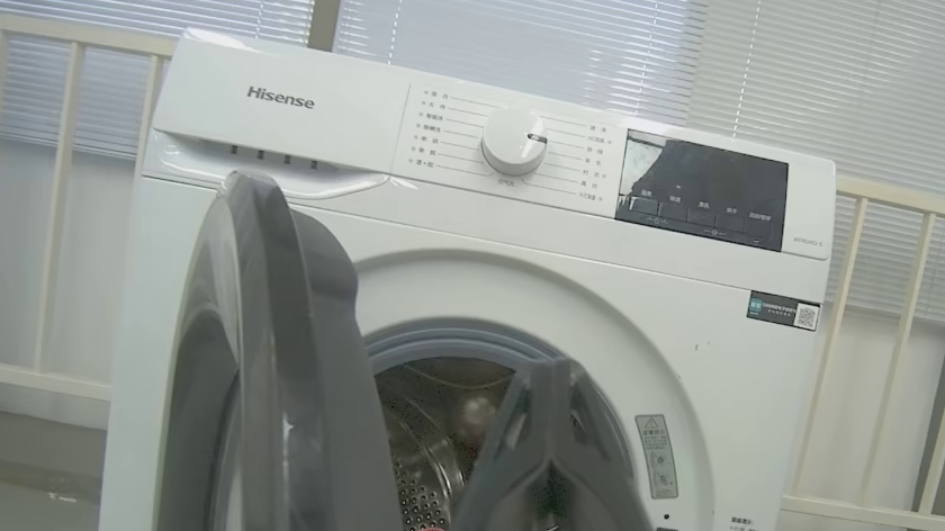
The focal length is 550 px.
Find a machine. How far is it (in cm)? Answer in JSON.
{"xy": [546, 228], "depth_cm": 45.0}
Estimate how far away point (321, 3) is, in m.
1.06
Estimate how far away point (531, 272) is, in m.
0.46
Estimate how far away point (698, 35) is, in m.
1.11
